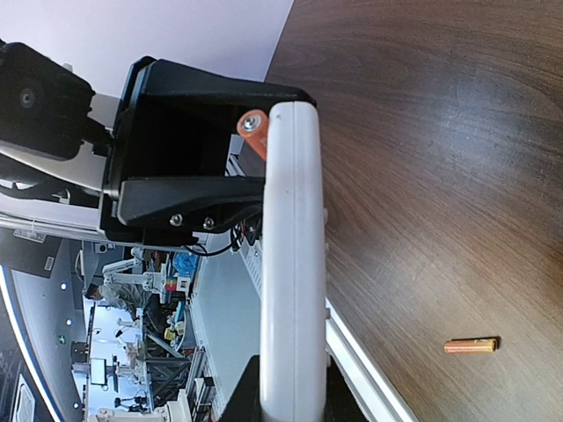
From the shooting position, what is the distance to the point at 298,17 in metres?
0.54

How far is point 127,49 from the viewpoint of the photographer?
539 mm

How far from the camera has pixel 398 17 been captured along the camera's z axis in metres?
0.29

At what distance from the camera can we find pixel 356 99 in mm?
350

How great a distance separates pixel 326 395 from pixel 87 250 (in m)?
0.97

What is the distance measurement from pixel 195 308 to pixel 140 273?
1.944 ft

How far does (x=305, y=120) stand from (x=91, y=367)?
3837mm

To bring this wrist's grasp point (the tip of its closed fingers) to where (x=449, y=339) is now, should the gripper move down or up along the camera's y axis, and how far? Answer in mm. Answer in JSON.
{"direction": "down", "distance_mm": 51}

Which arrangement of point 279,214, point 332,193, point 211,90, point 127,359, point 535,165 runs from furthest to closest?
point 127,359 > point 332,193 > point 535,165 > point 211,90 > point 279,214

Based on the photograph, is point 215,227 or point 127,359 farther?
point 127,359

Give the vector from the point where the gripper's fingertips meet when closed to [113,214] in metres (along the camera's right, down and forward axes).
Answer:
(-0.090, -0.052, 0.044)

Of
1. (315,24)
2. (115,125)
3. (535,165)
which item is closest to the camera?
(115,125)

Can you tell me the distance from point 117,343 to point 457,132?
391.2cm

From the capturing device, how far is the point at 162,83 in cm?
12.2

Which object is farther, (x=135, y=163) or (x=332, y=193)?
(x=332, y=193)

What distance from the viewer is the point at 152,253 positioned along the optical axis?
1381mm

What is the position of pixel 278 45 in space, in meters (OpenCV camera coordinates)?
(-0.017, -0.373, 0.612)

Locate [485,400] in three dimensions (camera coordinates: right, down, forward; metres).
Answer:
(0.151, 0.145, 0.158)

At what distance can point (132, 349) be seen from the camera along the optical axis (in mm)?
2910

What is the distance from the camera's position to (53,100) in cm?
8.8

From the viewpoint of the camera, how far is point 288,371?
0.203ft

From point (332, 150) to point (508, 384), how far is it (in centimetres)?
32.6

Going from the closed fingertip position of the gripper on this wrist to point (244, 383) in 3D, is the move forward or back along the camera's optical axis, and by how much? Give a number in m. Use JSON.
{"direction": "back", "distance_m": 0.020}

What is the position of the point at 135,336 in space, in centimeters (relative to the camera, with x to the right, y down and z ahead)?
(-183.4, 155.7, 311.8)

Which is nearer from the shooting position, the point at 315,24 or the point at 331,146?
the point at 331,146

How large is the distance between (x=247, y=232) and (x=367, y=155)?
1.041 ft

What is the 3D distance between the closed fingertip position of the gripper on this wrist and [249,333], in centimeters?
47.2
